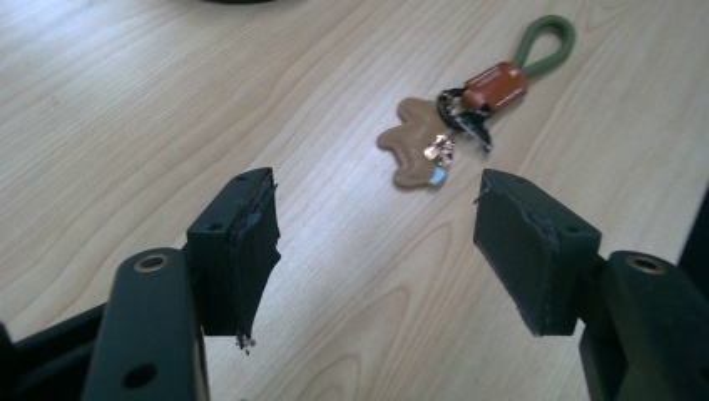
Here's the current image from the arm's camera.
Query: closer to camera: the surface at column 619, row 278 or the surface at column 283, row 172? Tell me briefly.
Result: The surface at column 619, row 278, it seems.
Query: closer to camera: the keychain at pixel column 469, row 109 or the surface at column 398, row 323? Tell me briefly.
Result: The surface at column 398, row 323, it seems.
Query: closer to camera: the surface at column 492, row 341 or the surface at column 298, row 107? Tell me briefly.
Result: The surface at column 492, row 341, it seems.
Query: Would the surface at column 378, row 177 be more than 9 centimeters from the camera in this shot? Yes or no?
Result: Yes.
